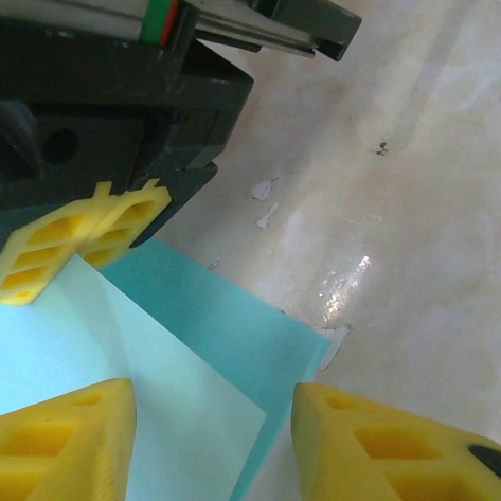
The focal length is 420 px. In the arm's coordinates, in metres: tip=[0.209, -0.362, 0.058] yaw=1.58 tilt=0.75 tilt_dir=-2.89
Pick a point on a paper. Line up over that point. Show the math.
Paper: at (199, 458)
Going straight down, the gripper lands at: (214, 402)
Error right in the image ≈ -0.004 m
Error up in the image ≈ -0.012 m
Image right, in the arm's axes = (cos(yaw), sin(yaw)) = (cos(1.58), sin(1.58)) = (-0.009, 1.000)
Image up, in the arm's axes = (-sin(yaw), cos(yaw)) = (-1.000, -0.009)
Move = error right * image right + error up * image up = -0.004 * (-0.009, 1.000) + (-0.012) * (-1.000, -0.009) = (0.012, -0.004) m
Target = tip + move = (0.209, -0.362) + (0.012, -0.004) = (0.221, -0.366) m
Length of the move = sqrt(0.012^2 + (-0.004)^2) = 0.013 m
Lined up before the move (within 0.02 m)? 0.013 < 0.02, so yes
